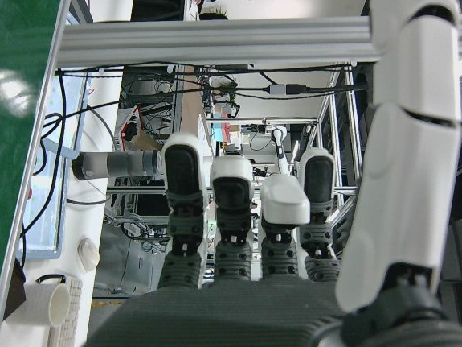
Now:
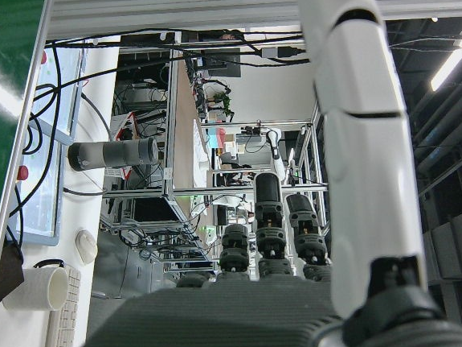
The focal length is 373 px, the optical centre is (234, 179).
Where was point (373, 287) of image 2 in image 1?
on the gripper
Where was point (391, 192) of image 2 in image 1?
moved
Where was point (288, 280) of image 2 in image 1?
on the gripper
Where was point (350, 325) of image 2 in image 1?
on the gripper
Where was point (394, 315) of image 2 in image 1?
on the gripper
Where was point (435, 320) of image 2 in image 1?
on the gripper
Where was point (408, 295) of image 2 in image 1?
on the gripper
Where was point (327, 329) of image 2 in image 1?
on the gripper
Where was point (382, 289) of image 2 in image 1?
on the gripper
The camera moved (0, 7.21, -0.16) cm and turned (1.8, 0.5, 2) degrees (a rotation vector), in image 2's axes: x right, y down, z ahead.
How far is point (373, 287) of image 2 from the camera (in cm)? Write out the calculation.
Match in image 1: it moves with the camera, so can't triangulate
Estimated depth: about 8.9 cm
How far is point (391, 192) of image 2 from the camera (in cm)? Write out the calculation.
Match in image 1: it moved, so can't triangulate
Estimated depth: about 8.9 cm
